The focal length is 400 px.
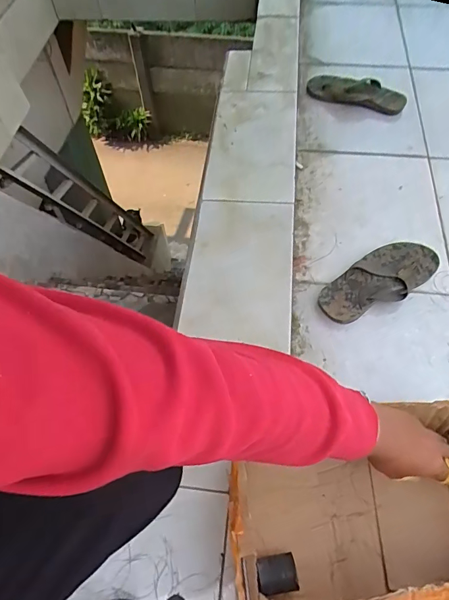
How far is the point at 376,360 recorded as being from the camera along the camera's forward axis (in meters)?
0.713

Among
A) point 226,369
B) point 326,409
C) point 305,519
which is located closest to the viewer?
point 226,369

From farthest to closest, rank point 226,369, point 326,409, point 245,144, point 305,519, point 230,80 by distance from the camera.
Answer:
point 230,80 → point 245,144 → point 305,519 → point 326,409 → point 226,369

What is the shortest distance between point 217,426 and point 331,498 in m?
0.428

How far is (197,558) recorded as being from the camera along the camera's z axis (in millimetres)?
567

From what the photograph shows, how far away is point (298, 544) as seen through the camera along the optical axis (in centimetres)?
56.8

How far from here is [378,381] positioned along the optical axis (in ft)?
2.291

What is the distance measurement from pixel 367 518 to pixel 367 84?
100.5 centimetres

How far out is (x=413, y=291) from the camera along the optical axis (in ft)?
2.502

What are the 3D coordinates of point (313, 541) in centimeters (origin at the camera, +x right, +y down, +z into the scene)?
(12.7, 34.4, 56.9)

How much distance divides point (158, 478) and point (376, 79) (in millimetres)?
1094

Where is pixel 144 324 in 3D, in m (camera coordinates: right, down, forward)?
(-0.052, 0.016, 0.261)

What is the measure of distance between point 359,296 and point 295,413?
1.622ft

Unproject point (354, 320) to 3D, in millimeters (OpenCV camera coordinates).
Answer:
(240, 38, 736)

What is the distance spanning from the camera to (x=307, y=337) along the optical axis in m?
0.732

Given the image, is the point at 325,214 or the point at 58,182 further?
the point at 58,182

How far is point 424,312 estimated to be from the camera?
74.7 cm

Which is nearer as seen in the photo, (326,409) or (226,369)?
(226,369)

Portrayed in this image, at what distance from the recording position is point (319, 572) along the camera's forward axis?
54.9 centimetres

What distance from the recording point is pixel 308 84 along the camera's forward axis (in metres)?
1.088

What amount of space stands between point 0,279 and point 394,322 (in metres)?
0.691

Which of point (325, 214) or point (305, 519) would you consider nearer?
point (305, 519)

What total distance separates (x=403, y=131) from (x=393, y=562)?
36.71 inches
